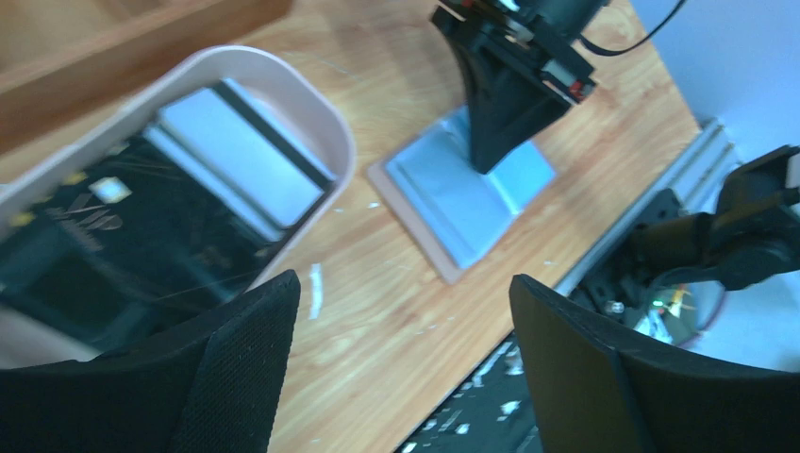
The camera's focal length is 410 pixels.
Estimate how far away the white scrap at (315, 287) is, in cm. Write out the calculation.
Actual size ≈ 3.4 cm
Edges: (315, 318), (316, 263)
Size in the image = √((316 - 315)² + (318 - 263)²) = 55 px
Distance = focal length × actual size / size in the image = 410 × 3.4 / 55 = 25.3 cm
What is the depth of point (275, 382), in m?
0.124
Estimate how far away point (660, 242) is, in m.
0.373
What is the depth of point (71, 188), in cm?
18.2
